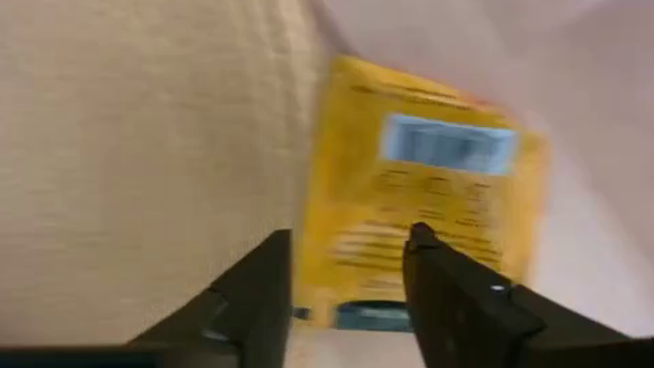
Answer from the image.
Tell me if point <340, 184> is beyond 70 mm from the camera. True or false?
True
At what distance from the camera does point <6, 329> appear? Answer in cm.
About 15.0 cm.
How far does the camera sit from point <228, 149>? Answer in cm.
About 12.8 cm.
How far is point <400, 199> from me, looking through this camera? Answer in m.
Depth: 0.115 m.
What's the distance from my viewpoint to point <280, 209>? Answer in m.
0.133 m or so.
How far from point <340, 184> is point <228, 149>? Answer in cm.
3.6 cm
